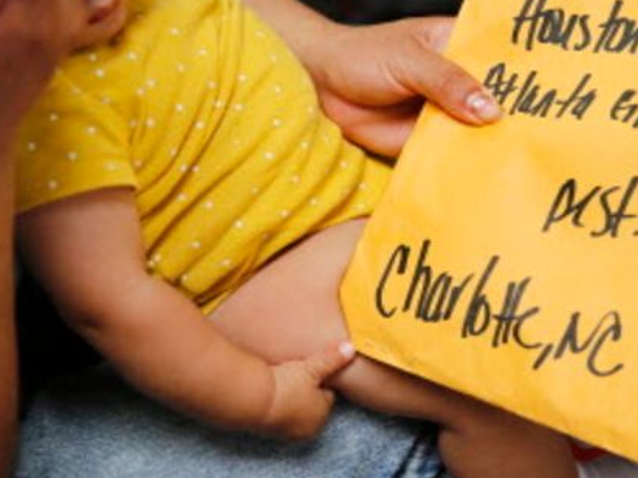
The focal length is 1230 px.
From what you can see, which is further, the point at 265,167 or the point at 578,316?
the point at 265,167

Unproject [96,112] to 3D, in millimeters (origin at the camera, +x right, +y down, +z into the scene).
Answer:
(-123, -71, 689)

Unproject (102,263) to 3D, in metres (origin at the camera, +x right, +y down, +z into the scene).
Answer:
(-0.11, 0.01, 0.67)

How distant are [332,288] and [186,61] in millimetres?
162

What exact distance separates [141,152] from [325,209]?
0.12 meters

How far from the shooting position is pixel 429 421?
722 millimetres

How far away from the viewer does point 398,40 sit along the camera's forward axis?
0.75m

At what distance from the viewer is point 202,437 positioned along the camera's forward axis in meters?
0.72

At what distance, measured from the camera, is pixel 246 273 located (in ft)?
2.47

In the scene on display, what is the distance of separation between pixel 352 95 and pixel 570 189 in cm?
20

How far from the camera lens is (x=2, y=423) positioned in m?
0.62

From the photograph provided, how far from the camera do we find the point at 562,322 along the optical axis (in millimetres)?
634

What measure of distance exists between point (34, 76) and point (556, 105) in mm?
279

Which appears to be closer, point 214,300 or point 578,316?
point 578,316

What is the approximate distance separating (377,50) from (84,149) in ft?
0.67

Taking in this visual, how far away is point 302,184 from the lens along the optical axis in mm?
753

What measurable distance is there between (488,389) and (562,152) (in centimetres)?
13

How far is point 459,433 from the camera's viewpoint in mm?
698

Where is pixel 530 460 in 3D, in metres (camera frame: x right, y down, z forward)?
(0.12, 0.13, 0.72)

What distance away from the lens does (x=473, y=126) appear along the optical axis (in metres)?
0.69
